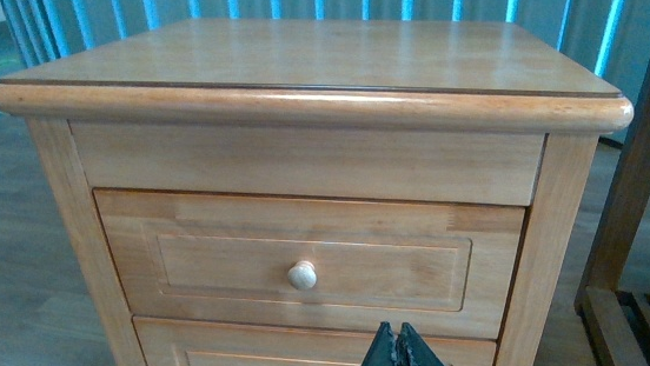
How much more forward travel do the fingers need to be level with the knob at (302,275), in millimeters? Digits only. 257
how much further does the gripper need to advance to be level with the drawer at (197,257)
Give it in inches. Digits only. 11.2
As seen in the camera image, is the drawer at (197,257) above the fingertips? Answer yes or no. Yes
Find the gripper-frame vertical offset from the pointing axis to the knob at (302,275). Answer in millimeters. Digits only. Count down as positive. 171
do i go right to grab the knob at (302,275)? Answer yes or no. No
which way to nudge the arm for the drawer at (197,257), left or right left
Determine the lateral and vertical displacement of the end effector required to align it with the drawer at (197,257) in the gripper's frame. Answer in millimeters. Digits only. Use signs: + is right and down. (-146, 170)
